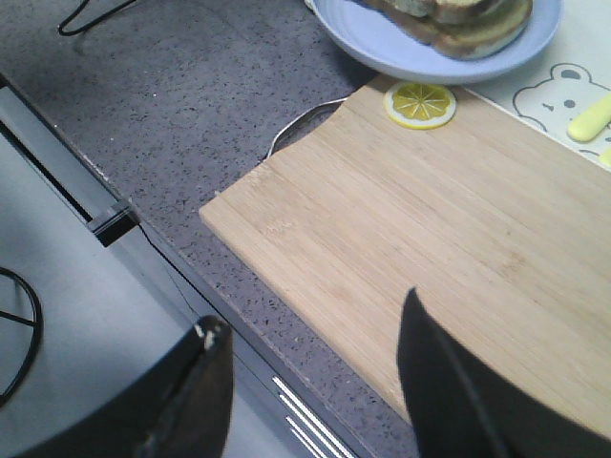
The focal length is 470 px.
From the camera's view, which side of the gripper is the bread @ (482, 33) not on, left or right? left
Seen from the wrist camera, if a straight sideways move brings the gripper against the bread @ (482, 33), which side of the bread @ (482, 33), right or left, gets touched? left
